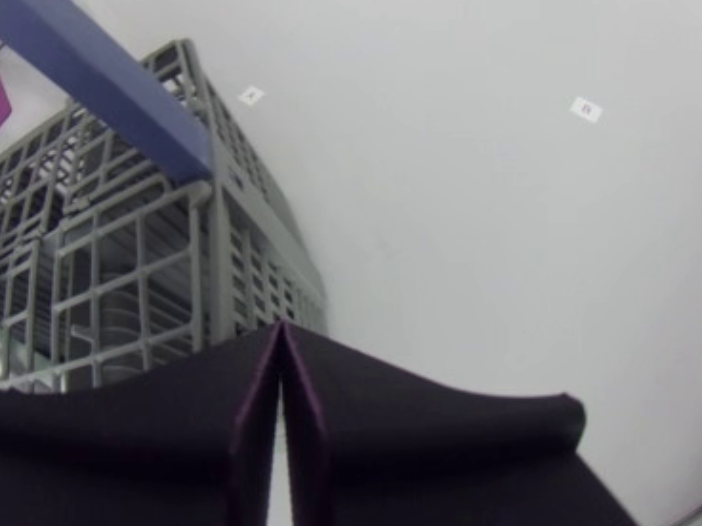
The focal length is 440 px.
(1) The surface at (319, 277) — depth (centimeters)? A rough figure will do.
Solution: roughly 22 cm
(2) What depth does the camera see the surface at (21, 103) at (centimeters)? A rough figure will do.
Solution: roughly 43 cm
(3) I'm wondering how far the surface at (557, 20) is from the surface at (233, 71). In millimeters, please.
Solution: roughly 258 mm
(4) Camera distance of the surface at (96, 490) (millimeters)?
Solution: roughly 39 mm
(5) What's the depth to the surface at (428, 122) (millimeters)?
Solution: roughly 246 mm
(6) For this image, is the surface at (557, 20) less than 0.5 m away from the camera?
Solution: yes
